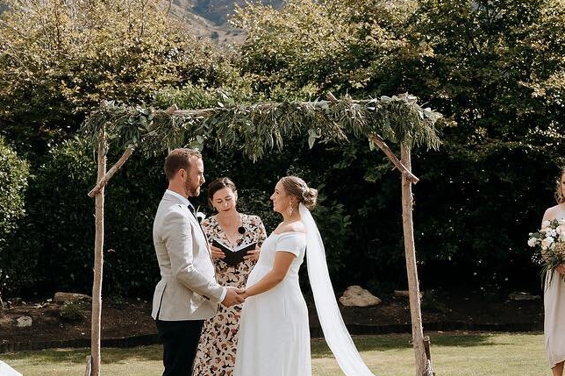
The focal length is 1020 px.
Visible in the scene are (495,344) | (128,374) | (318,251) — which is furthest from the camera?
(495,344)

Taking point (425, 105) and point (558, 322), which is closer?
point (558, 322)

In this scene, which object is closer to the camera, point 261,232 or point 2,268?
point 261,232

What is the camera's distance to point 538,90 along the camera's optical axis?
15920 millimetres

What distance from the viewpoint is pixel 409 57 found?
54.6 ft

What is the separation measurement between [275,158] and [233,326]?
8201mm

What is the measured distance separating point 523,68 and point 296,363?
33.0 ft

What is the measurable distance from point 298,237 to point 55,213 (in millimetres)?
8821

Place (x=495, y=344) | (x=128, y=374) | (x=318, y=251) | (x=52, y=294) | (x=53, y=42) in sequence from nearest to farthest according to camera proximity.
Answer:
(x=318, y=251) < (x=128, y=374) < (x=495, y=344) < (x=52, y=294) < (x=53, y=42)

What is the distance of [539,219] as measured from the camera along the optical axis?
57.9 ft

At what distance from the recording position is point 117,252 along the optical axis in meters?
15.6

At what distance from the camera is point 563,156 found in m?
16.5

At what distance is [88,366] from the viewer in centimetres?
880

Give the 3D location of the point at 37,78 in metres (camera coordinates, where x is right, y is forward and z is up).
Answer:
(-4.48, 18.33, 2.00)

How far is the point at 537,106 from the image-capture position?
16.1 metres

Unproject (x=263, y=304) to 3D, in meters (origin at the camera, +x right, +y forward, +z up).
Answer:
(-0.15, 7.82, -0.88)

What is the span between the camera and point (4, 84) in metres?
18.5

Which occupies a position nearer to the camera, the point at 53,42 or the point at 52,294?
the point at 52,294

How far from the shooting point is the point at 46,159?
16.2 meters

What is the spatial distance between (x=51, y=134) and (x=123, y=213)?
2931mm

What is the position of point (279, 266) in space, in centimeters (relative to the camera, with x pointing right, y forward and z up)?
(-3, 765, -58)

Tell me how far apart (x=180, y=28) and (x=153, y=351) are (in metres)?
15.5

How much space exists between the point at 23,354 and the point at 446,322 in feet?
20.6
